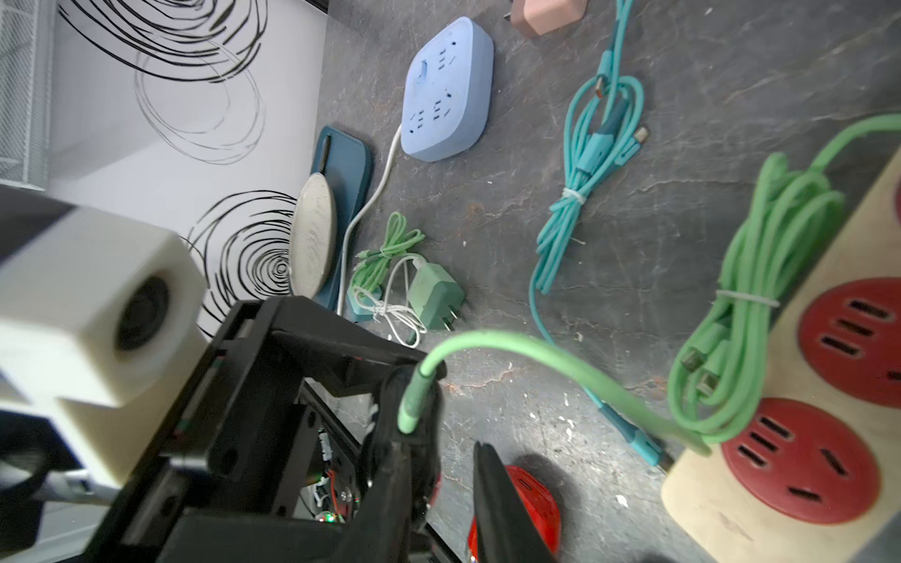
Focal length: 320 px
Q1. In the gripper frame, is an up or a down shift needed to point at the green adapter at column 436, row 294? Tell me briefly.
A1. It's down.

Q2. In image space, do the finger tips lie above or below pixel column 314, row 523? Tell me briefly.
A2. The finger tips appear above pixel column 314, row 523 in the picture.

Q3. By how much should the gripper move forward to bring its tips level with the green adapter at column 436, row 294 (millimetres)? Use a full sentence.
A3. The remaining forward travel before the fingers are even with the green adapter at column 436, row 294 is 172 millimetres.

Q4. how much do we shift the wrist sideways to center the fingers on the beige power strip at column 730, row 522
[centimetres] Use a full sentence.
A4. With respect to the gripper tips, the lateral displacement of the beige power strip at column 730, row 522 is 11.0 centimetres to the right.

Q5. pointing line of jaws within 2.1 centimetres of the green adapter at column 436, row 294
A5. no

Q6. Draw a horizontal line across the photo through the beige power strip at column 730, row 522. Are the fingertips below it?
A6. No.

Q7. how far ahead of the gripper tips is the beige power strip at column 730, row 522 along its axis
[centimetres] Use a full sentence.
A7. For the fingertips to be even with the beige power strip at column 730, row 522, the arm must advance 0.7 centimetres.

